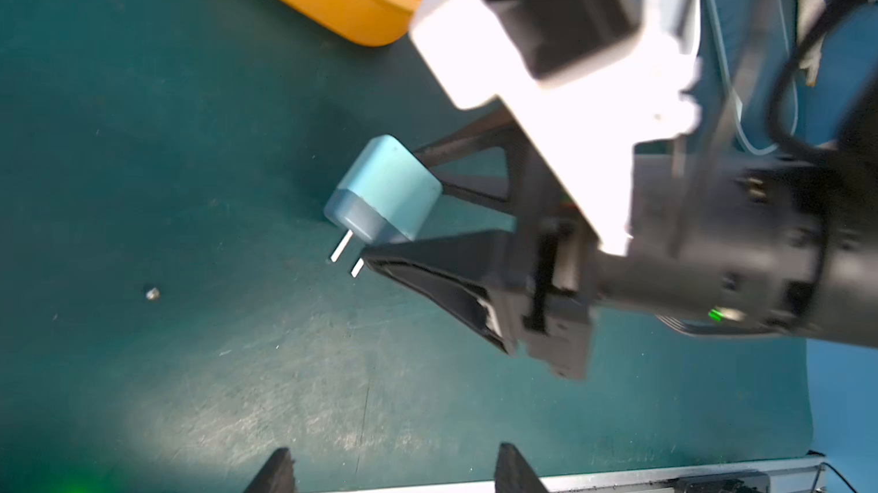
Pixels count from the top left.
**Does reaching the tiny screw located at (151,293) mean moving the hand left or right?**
It's left for the tiny screw located at (151,293).

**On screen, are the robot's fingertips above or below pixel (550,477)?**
In the frame, the robot's fingertips are above pixel (550,477).

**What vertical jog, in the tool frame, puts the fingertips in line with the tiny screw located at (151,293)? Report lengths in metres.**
Move 0.028 metres down.

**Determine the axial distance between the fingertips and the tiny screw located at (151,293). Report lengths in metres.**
Approx. 0.096 metres.

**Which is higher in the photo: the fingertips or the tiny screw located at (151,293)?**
In the photo, the tiny screw located at (151,293) appears higher than the fingertips.

